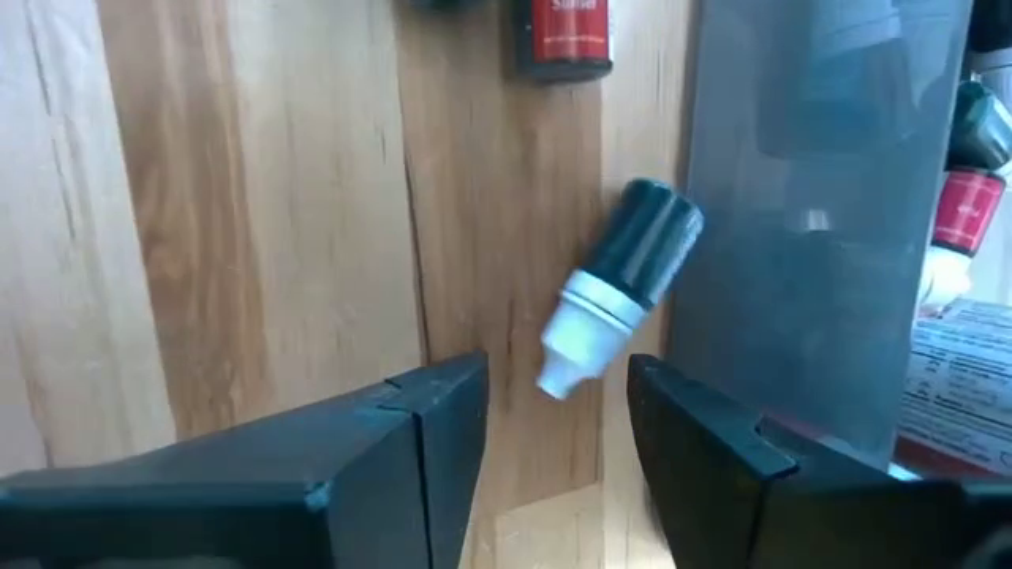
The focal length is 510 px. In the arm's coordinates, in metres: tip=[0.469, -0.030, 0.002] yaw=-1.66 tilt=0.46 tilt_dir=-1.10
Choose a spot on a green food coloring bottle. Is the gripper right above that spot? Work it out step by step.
Green food coloring bottle: at (622, 282)
Spot straight below the gripper: (551, 364)
Gap right in the picture ≈ 0.004 m
Gap up in the picture ≈ 0.020 m
Picture right, in the arm's axes = (cos(yaw), sin(yaw)) = (cos(-1.66), sin(-1.66)) = (-0.089, -0.996)
Picture up, in the arm's axes = (-sin(yaw), cos(yaw)) = (0.996, -0.089)
Move = gap right × picture right + gap up × picture up = 0.004 × (-0.089, -0.996) + 0.020 × (0.996, -0.089) = (0.020, -0.006) m
Target = tip + move = (0.469, -0.030) + (0.020, -0.006) = (0.489, -0.036) m
Distance to move = √(0.020² + (-0.006)²) = 0.021 m
Lined up (within 0.02 m)? 0.021 ≥ 0.02, so no
